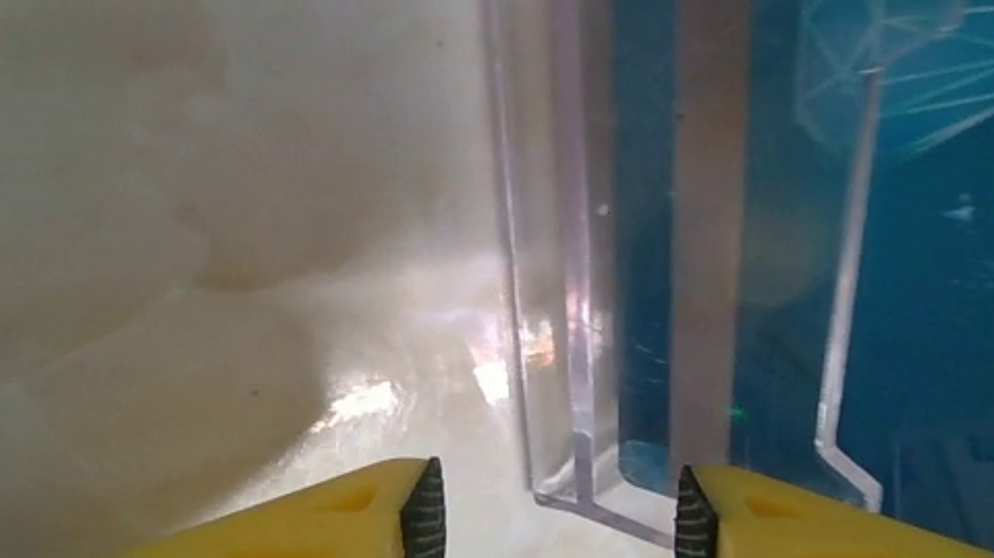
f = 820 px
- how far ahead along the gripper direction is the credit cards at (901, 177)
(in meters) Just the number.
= 0.006
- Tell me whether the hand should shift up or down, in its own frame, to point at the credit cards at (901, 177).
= up
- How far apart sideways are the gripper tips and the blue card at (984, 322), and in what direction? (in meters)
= 0.044 right
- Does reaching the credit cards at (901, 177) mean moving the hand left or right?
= right
